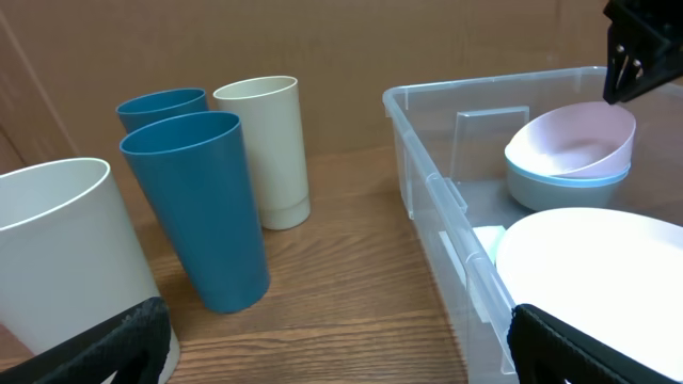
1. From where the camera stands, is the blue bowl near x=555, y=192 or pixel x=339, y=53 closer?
the blue bowl near x=555, y=192
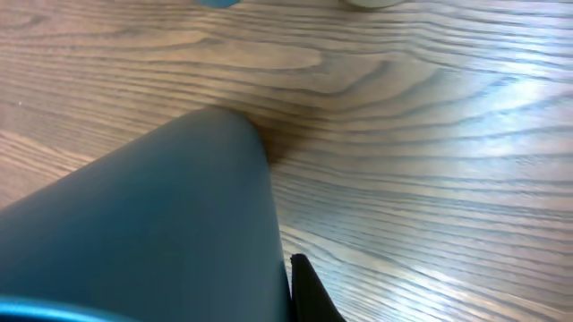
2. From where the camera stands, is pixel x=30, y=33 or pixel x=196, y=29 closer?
pixel x=196, y=29
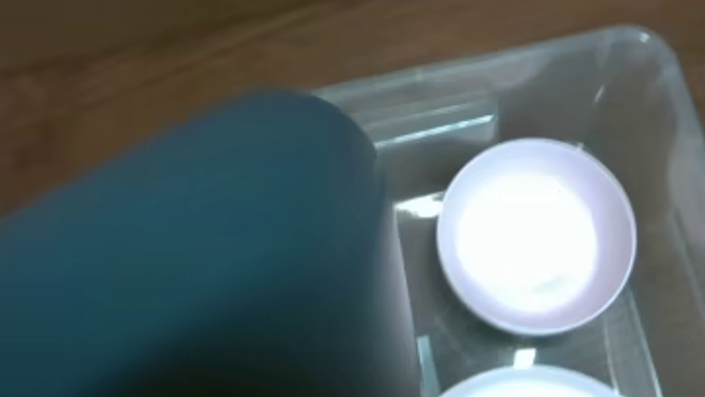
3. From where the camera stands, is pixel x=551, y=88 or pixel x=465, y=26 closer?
pixel x=551, y=88
